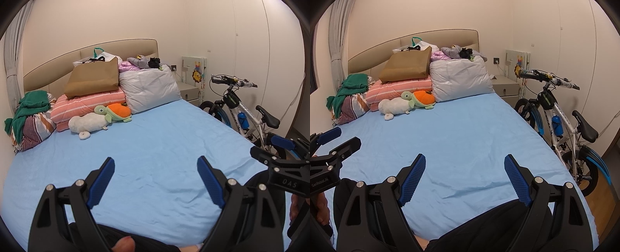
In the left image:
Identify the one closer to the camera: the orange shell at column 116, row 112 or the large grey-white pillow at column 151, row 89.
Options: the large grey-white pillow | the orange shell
the orange shell
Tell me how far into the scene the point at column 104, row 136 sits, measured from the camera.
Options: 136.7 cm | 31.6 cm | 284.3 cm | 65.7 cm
65.7 cm
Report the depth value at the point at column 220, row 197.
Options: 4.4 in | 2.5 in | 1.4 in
2.5 in
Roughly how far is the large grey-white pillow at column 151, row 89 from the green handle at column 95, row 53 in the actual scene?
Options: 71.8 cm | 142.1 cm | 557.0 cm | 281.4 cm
71.8 cm
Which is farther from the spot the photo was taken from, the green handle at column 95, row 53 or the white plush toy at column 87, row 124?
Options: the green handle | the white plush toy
the green handle
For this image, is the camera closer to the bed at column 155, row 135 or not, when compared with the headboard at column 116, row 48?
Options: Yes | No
Yes
